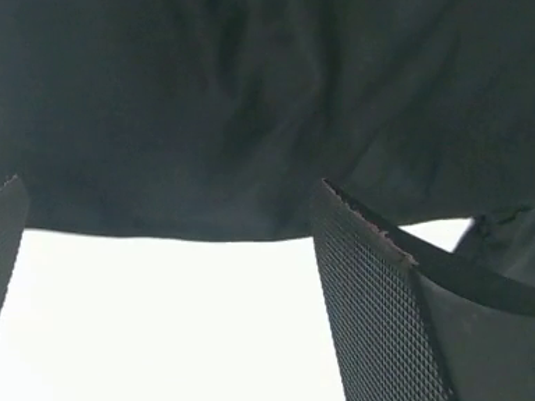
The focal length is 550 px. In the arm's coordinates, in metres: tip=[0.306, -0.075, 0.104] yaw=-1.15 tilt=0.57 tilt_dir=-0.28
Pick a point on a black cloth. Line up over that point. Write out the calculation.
Black cloth: at (212, 0)
Going straight down, the gripper lands at: (87, 72)
Gap right in the picture ~ 0.055 m
Gap up in the picture ~ 0.025 m
Picture right, in the arm's axes = (cos(yaw), sin(yaw)) = (cos(-1.15), sin(-1.15)) = (0.408, -0.913)
Picture up, in the arm's axes = (-sin(yaw), cos(yaw)) = (0.913, 0.408)
Move = gap right * picture right + gap up * picture up = 0.055 * (0.408, -0.913) + 0.025 * (0.913, 0.408) = (0.045, -0.040) m
Goal = tip + move = (0.306, -0.075) + (0.045, -0.040) = (0.351, -0.115) m
Length of the move = sqrt(0.045**2 + (-0.040)**2) = 0.060 m
Lined up before the move (within 0.02 m)? 0.060 >= 0.02, so no
